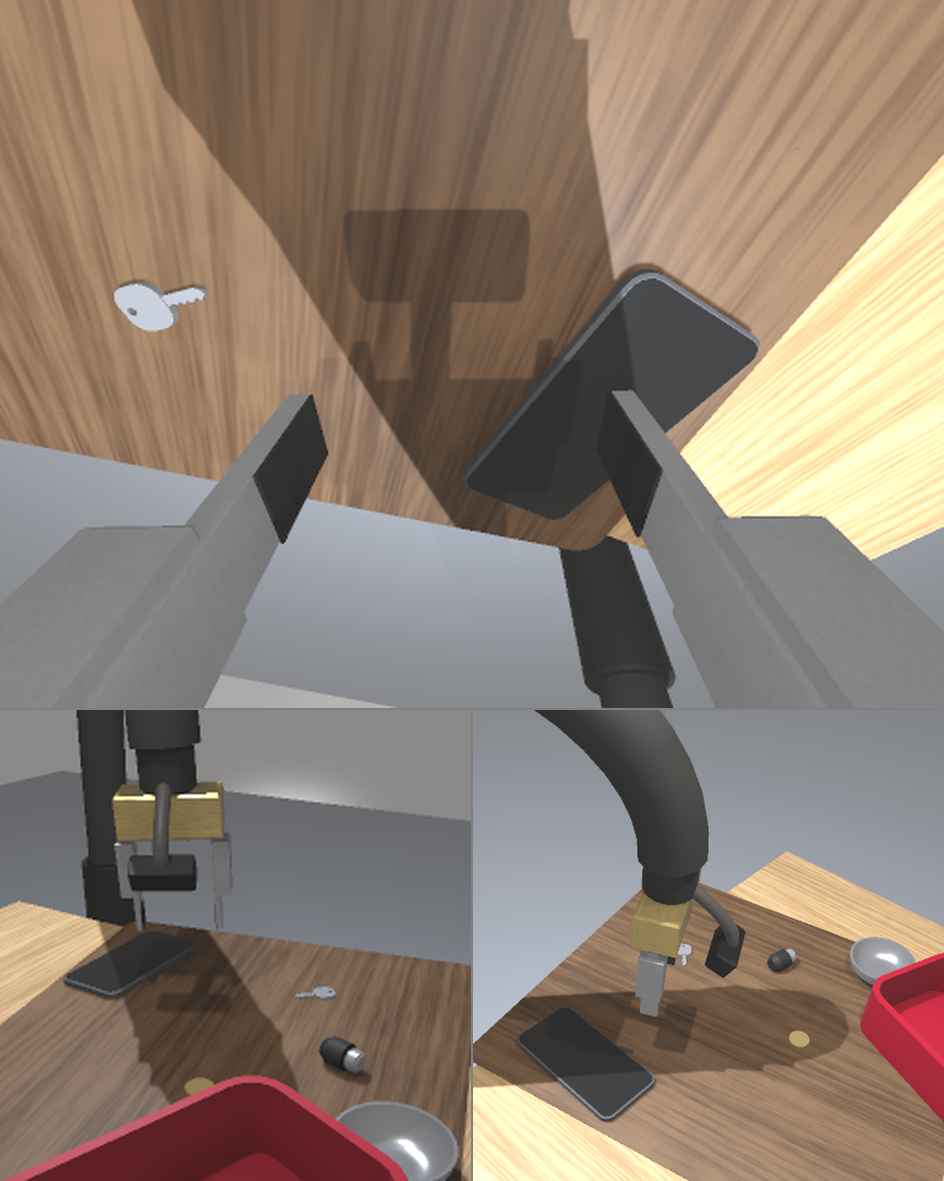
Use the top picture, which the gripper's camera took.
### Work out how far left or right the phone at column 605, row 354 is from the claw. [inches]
Approximately 2.6 in to the right.

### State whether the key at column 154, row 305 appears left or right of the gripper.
Left!

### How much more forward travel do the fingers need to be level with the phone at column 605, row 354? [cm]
Close to 6.9 cm.

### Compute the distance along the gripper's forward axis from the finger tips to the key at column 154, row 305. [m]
0.080 m more.

